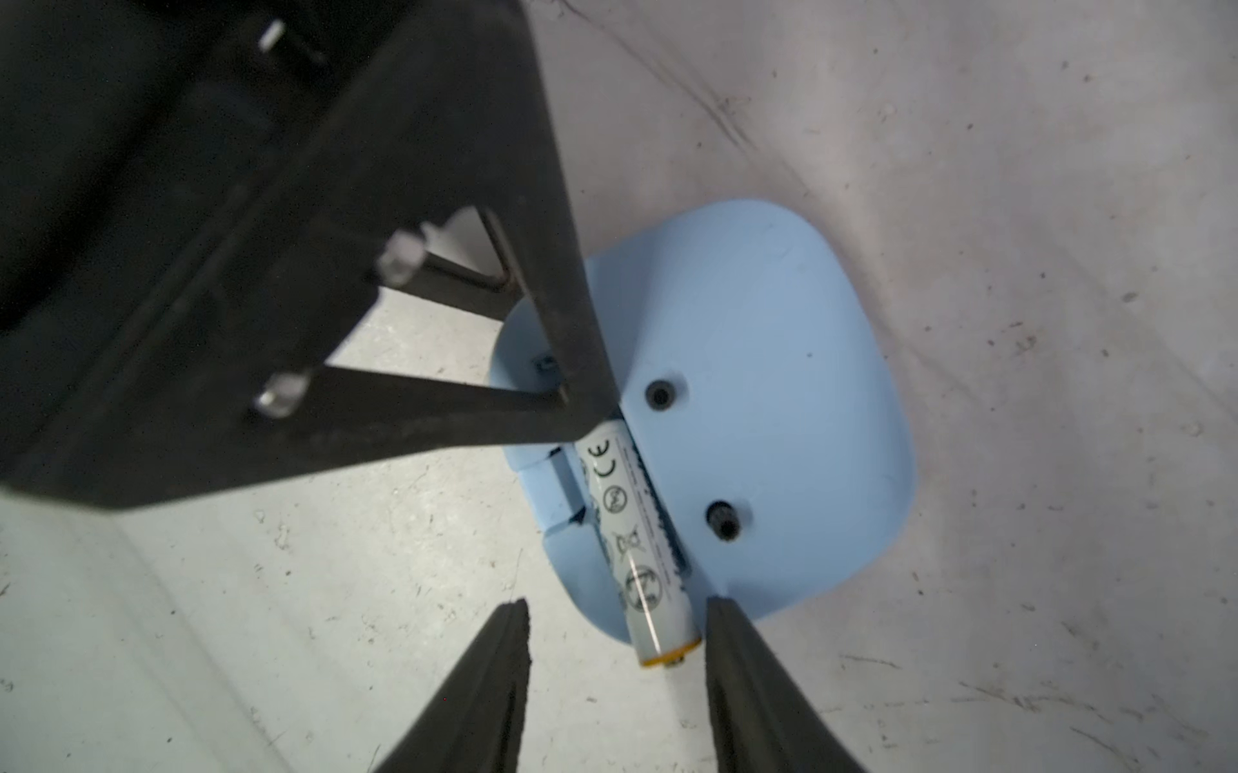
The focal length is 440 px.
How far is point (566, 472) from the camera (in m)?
0.10
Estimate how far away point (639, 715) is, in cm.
14.1
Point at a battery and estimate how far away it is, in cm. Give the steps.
Location: (655, 602)
Opposite edges: (605, 552), (667, 533)
Apparent size = √((667 - 605)² + (552 - 533)²) = 65 px
Real size ≈ 1.4 cm
Depth = focal length · real size / apparent size = 440 · 1.4 / 65 = 9.5 cm
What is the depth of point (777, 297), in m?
0.10
